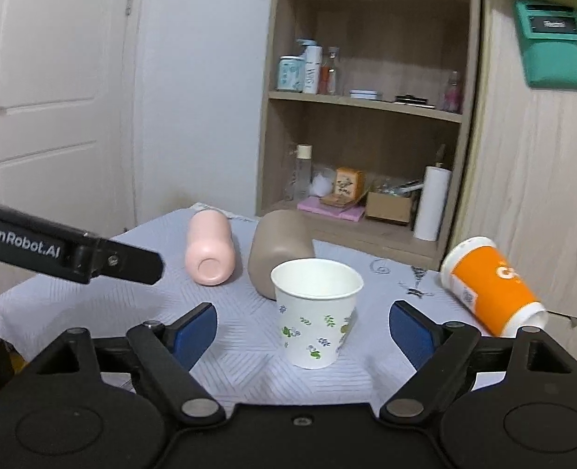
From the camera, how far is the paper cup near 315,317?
The z-distance from the camera to the paper cup near 315,317 is 263 millimetres.
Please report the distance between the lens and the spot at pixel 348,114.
Along the camera's viewing axis, the spot at pixel 348,114 is 1002 millimetres out.
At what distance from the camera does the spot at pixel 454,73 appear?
The distance from the camera to the spot at pixel 454,73 is 817 millimetres.
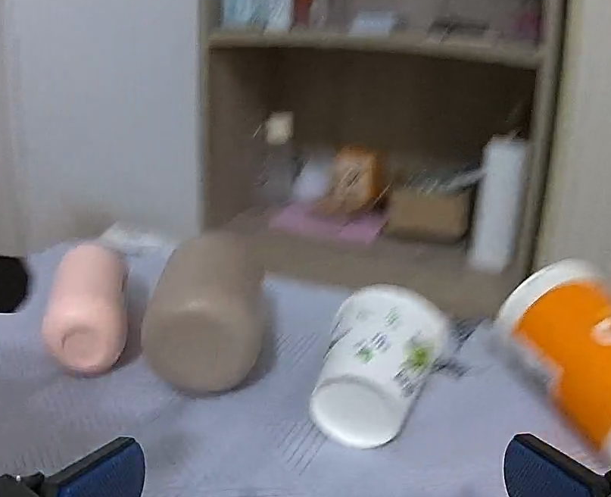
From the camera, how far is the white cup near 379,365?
The z-distance from the camera to the white cup near 379,365 is 299 millimetres.
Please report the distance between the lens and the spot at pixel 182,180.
Along the camera's viewing axis, the spot at pixel 182,180 is 1298 millimetres out.
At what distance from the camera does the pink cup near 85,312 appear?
The distance from the camera to the pink cup near 85,312 is 348 millimetres.
